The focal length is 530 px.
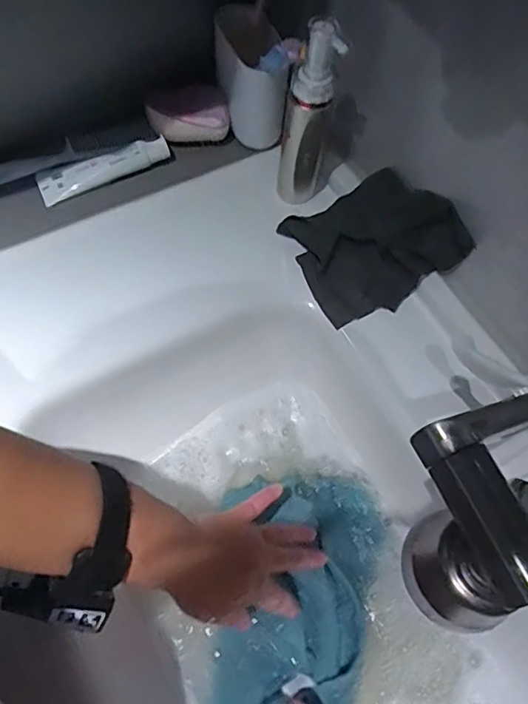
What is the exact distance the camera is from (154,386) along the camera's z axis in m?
0.51

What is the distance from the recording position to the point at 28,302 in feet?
1.65

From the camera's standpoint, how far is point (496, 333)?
48.1 centimetres

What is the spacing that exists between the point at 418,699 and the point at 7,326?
1.623 ft

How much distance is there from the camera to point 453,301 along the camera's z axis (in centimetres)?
50.5

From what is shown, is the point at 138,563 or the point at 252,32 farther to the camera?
the point at 252,32

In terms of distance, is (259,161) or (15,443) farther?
(259,161)

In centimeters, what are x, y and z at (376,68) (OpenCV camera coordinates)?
(10.2, -25.8, 48.4)

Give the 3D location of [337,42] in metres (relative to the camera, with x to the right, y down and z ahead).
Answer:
(0.057, -0.239, 0.411)

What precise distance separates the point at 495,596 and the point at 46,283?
451 mm

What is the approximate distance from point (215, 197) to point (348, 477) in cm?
32.3

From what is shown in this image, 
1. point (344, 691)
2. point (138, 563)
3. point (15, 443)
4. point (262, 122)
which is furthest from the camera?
point (262, 122)

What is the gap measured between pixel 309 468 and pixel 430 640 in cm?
18.3

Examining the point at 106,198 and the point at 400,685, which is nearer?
the point at 400,685

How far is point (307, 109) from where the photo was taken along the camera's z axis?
471 mm

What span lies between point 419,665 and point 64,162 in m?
0.59

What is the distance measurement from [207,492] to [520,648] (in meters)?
0.31

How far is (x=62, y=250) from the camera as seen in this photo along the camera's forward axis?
0.53 meters

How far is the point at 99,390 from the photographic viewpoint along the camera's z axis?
481 millimetres

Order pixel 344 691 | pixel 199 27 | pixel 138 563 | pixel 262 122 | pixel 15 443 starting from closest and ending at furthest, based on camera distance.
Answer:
pixel 15 443
pixel 138 563
pixel 344 691
pixel 199 27
pixel 262 122

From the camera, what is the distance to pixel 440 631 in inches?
18.43

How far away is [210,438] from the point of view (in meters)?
0.54

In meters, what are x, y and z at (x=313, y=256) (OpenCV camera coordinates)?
(0.048, -0.094, 0.524)
